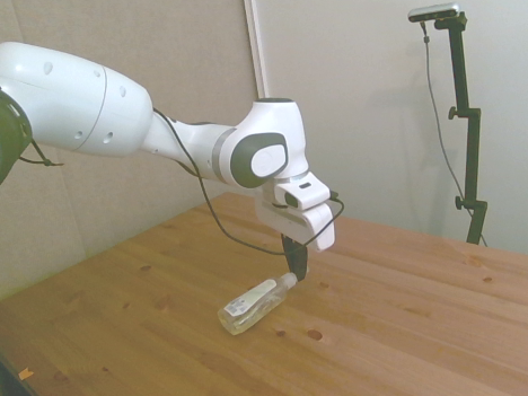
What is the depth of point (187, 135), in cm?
73.7
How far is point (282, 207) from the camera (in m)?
0.786
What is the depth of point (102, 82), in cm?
50.4
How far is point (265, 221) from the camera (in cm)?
87.1
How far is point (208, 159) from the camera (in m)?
0.712
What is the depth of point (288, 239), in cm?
83.3
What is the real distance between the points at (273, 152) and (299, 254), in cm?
23.0
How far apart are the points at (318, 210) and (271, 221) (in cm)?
14.3
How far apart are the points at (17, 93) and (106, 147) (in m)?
0.114
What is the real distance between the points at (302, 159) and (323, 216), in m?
0.103
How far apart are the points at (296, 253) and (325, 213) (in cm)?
12.4
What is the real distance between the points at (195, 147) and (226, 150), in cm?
8.0
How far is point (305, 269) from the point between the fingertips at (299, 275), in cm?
2.2
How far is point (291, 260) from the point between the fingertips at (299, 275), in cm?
4.0
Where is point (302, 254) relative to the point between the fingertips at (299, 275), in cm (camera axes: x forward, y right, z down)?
-2.9, 0.6, -4.8
